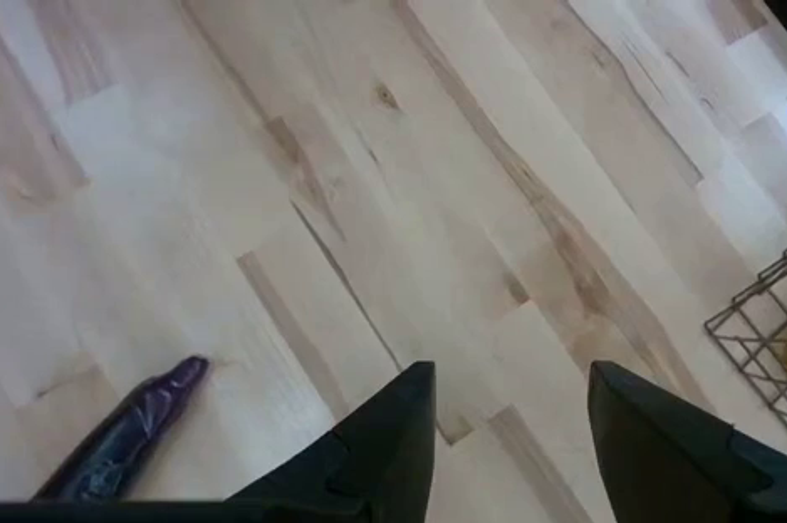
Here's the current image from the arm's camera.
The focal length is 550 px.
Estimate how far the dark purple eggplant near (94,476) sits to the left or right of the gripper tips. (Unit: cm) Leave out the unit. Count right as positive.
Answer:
-18.7
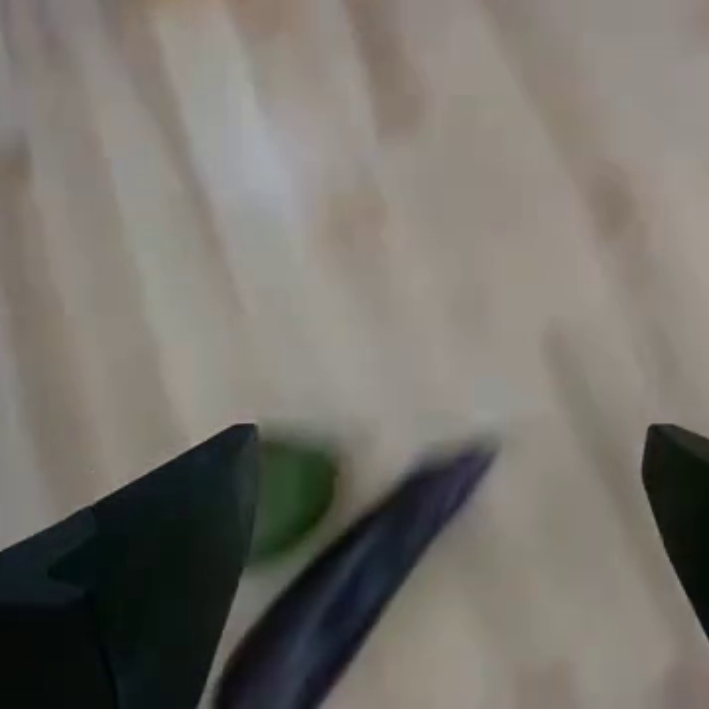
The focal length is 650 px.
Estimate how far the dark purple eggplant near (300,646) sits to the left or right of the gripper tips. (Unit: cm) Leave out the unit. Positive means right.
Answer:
-5.3
